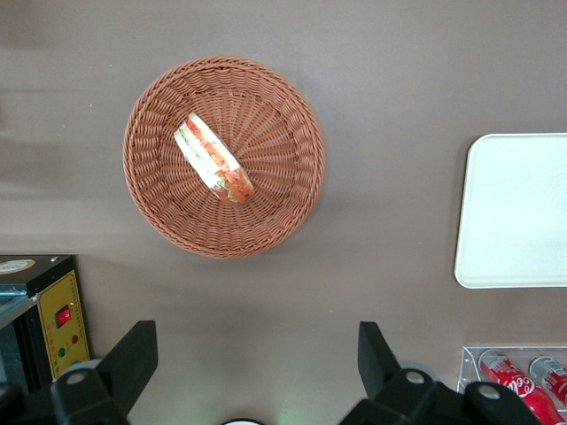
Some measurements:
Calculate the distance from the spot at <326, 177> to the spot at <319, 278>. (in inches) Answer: around 7.1 inches
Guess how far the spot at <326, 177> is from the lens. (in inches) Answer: around 22.1 inches
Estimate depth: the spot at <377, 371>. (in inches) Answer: around 4.5 inches
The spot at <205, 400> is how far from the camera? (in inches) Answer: around 26.6 inches
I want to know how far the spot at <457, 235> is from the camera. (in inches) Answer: around 23.1 inches
